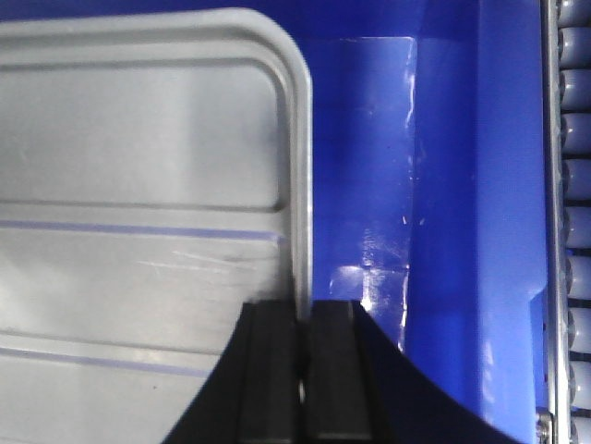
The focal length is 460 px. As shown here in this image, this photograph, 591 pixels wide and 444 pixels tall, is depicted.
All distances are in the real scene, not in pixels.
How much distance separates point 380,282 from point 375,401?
255 mm

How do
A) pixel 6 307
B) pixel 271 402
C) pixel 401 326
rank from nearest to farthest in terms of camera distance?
pixel 271 402, pixel 6 307, pixel 401 326

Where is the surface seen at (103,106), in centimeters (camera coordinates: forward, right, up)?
(13.0, -5.4, 2.8)

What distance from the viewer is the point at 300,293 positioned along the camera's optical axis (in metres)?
0.117

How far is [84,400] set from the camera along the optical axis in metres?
0.146

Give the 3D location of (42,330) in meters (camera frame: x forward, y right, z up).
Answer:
(0.146, -0.080, -0.039)

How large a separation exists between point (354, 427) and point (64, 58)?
119mm

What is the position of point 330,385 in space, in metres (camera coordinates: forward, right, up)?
(0.082, 0.006, -0.032)

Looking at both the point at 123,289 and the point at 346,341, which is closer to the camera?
the point at 346,341

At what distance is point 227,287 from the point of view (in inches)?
5.10

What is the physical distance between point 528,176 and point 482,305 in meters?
0.046

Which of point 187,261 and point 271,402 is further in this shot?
point 187,261

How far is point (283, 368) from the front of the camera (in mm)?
87

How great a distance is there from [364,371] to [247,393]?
0.022 meters

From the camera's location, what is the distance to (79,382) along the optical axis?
146 mm

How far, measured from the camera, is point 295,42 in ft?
1.212

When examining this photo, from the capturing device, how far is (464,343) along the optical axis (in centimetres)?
14.7

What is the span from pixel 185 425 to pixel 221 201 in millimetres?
67

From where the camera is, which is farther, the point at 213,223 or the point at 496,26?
the point at 496,26

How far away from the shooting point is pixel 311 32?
358mm

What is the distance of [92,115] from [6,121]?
0.095ft

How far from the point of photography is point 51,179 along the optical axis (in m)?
0.137

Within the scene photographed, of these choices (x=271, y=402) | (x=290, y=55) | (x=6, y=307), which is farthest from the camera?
(x=6, y=307)
